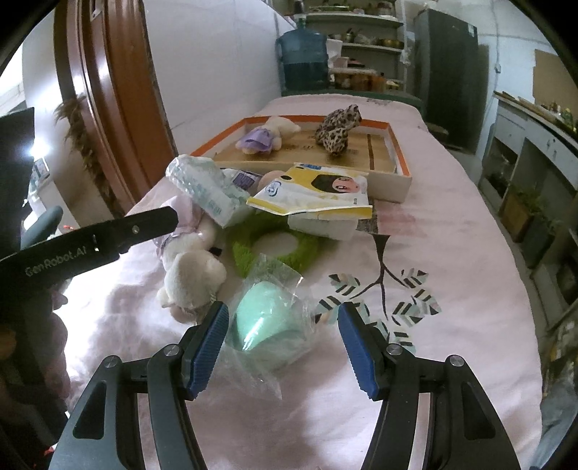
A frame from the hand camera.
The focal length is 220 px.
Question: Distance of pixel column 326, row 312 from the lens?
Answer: 14.8 cm.

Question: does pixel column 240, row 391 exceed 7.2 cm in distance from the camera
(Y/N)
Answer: Y.

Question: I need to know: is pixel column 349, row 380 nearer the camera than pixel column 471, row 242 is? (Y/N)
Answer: Y.

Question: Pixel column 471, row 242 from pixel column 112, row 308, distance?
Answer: 36.2 cm.

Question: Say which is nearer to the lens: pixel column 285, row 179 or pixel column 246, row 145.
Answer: Pixel column 285, row 179.

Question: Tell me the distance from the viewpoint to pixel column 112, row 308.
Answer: 15.7 cm.

